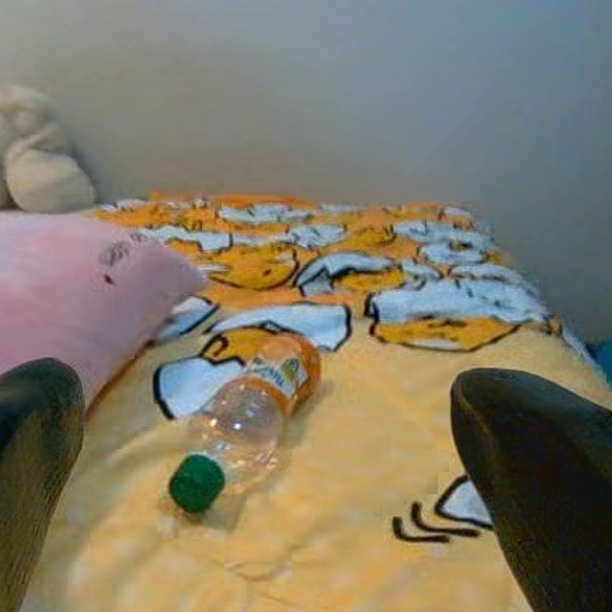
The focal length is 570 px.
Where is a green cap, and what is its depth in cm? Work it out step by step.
Location: (194, 484)
Opposite edges: (180, 508), (213, 459)
Span in the image = √((213 − 180)² + (508 − 459)²) = 59 px
Real span ≈ 3.4 cm
Depth = focal length × real span / span in the image = 570 × 3.4 / 59 = 32.8 cm
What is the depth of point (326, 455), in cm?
38.5
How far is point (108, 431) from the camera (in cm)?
41.4
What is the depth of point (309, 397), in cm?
45.7
